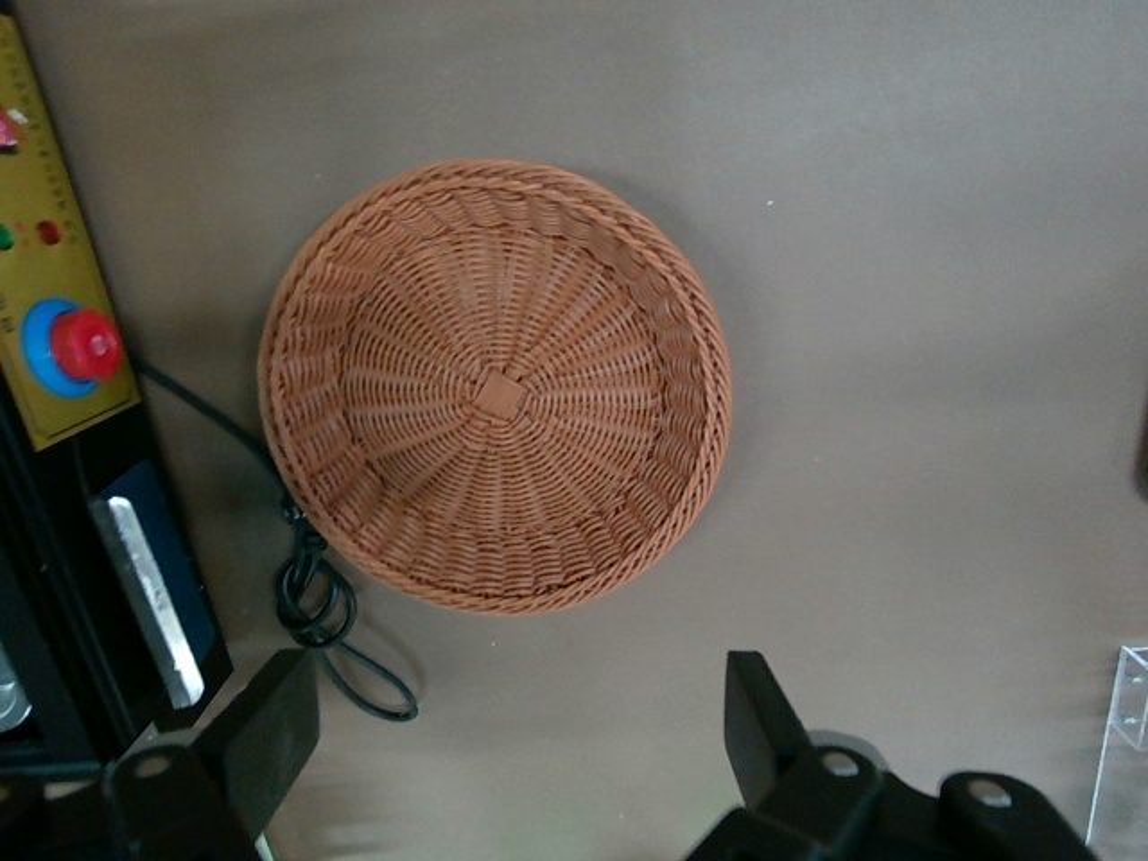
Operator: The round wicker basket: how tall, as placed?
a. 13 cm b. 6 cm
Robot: b
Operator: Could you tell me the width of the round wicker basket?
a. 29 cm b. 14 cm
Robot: a
